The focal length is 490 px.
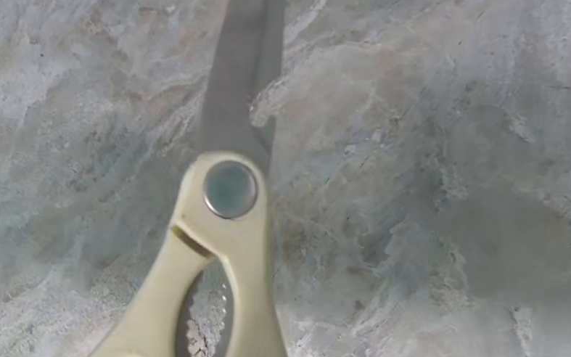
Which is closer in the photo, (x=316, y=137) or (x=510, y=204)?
(x=510, y=204)

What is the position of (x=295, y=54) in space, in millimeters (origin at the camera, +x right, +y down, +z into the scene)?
(7, -68, 310)

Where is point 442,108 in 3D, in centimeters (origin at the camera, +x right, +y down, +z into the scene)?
(8.3, -3.3, 26.2)

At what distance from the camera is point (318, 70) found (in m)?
0.299

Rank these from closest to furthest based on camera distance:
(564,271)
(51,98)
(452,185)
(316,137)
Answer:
1. (564,271)
2. (452,185)
3. (316,137)
4. (51,98)

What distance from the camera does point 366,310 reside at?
24.3 cm

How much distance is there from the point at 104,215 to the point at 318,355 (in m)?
0.173

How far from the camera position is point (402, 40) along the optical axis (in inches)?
11.20

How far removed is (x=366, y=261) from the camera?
0.251 m

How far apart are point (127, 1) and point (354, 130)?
0.211 metres

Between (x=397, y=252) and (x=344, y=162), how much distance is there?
57mm

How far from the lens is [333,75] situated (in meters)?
0.295

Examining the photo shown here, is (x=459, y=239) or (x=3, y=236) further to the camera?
(x=3, y=236)

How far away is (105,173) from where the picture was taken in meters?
0.340

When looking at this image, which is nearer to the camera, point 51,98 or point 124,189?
point 124,189

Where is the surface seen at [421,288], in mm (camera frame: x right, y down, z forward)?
(68, 51, 236)

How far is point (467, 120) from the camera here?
25.5cm

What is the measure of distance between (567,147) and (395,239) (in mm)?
88

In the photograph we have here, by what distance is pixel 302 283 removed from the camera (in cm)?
26.0

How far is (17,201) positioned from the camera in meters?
0.366

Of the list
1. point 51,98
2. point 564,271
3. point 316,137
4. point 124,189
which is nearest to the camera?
point 564,271

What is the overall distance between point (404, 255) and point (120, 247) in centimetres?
18.1

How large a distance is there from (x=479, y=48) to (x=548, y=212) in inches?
3.52
